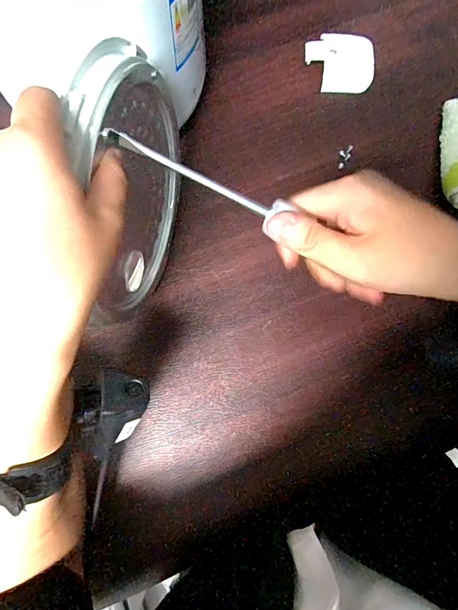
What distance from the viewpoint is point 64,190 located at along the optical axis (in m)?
0.164

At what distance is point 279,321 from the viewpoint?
0.382m

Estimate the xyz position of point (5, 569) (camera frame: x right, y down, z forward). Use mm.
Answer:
(-139, 164, 232)

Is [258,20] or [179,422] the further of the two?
[258,20]

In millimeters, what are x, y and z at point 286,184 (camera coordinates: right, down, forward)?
(64, -134, 416)

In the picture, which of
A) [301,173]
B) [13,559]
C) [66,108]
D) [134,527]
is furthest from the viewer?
[301,173]

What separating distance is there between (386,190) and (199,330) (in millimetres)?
221

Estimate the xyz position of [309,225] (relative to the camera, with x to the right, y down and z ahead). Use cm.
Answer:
(4.5, -4.4, 20.9)

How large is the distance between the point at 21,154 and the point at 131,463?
285mm

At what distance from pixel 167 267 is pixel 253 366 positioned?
0.439ft

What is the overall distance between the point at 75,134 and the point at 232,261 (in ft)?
0.726

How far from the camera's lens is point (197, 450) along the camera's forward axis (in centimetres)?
35.2

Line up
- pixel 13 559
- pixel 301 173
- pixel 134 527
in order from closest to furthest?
pixel 13 559, pixel 134 527, pixel 301 173

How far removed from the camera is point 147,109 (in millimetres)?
277

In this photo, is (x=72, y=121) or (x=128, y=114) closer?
(x=72, y=121)

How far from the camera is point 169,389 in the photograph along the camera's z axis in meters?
0.363

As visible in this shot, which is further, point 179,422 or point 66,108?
point 179,422

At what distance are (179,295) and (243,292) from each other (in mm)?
67

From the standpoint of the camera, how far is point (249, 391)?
36.4 centimetres

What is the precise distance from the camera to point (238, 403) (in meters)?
0.361

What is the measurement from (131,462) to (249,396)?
126 millimetres

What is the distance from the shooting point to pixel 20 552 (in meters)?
0.230

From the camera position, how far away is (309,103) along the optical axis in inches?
17.19
